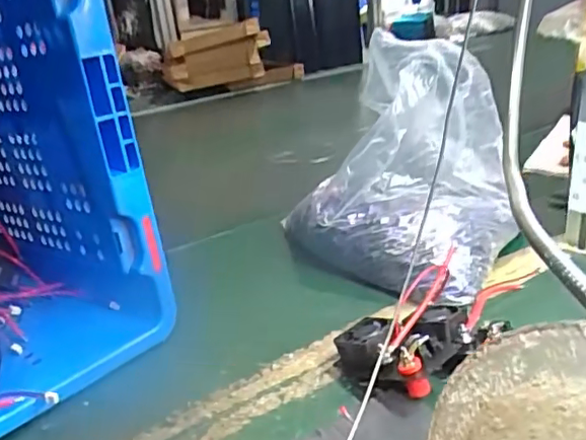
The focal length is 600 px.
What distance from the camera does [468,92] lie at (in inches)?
23.49

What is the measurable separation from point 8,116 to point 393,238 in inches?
14.66

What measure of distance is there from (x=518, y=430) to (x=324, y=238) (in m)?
0.376

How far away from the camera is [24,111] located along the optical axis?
1.742 ft

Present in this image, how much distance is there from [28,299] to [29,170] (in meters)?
0.124

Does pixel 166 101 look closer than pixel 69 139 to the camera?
No

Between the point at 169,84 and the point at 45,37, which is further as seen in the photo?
the point at 169,84

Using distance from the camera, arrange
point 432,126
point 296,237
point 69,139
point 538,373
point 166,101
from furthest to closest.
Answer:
1. point 166,101
2. point 296,237
3. point 432,126
4. point 69,139
5. point 538,373

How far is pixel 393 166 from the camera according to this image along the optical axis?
624mm

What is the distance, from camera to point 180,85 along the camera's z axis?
5.066ft

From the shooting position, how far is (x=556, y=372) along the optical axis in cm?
19.8

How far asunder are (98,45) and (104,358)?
0.248 m

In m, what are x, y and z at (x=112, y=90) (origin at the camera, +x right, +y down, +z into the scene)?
(-0.142, -0.102, 0.473)

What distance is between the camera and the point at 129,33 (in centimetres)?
208.1

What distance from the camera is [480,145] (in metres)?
0.634

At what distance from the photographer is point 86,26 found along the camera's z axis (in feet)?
1.495

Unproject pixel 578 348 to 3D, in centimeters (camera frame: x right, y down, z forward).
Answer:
(8.9, 4.0, 18.7)

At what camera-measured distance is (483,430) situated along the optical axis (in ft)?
0.797

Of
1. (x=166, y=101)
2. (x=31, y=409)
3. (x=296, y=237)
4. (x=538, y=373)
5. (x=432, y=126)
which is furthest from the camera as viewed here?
(x=166, y=101)

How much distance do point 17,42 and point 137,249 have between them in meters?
0.197

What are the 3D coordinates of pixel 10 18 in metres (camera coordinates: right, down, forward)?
(-0.230, -0.164, 0.491)

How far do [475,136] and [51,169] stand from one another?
41.8 cm

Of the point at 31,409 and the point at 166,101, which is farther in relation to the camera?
the point at 166,101
